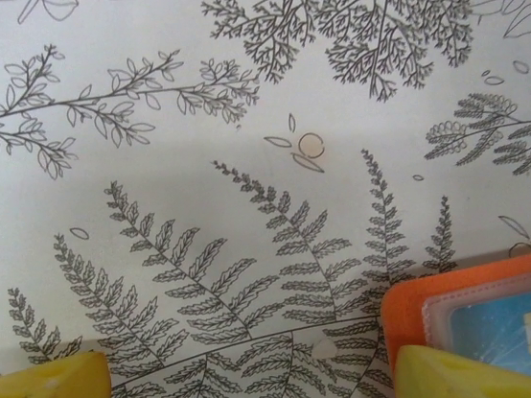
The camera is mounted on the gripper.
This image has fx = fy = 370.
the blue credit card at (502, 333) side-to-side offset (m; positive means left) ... -0.06
